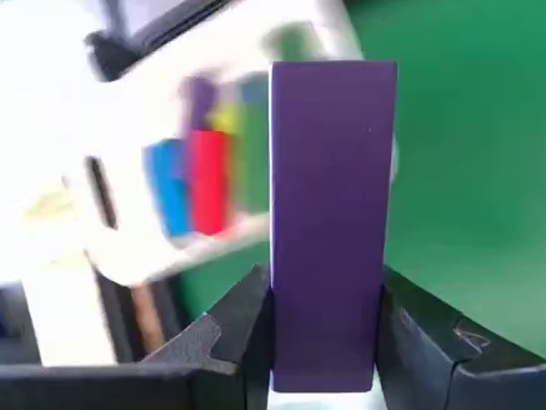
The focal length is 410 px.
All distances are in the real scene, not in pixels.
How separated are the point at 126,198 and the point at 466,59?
0.268 meters

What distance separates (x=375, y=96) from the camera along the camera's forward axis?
8.0 cm

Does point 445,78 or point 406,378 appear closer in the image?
point 406,378

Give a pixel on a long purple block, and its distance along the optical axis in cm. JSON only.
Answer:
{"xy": [334, 195], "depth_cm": 8.5}

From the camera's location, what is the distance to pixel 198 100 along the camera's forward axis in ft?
1.057

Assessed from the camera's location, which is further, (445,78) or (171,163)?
(171,163)

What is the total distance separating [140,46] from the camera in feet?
1.178

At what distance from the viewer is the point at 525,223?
23.9 cm

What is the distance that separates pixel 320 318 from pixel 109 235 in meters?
0.267

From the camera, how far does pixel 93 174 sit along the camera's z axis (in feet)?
1.036

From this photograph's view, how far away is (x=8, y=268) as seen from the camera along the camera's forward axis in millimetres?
441

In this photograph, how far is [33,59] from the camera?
42.5cm

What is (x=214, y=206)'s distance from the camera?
31.0 centimetres

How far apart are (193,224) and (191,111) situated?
89 millimetres

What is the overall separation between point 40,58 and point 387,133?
44.9 centimetres

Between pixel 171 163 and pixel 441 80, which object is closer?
pixel 441 80

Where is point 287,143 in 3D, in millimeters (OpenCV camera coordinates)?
(3, -13, 83)

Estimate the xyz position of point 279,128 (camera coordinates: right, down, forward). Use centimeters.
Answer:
(0.1, -1.6, 8.3)
